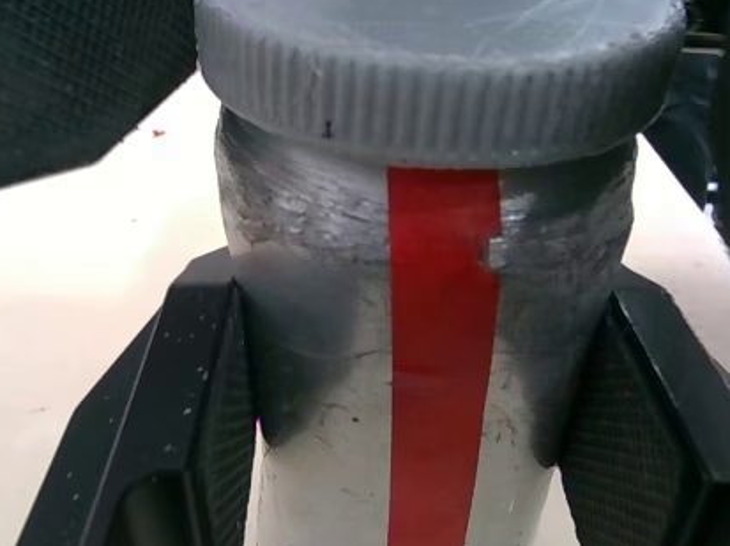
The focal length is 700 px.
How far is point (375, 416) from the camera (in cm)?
7.0
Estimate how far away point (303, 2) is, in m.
0.062
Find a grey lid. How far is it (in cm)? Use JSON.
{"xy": [433, 41], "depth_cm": 5.6}
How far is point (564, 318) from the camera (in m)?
0.067
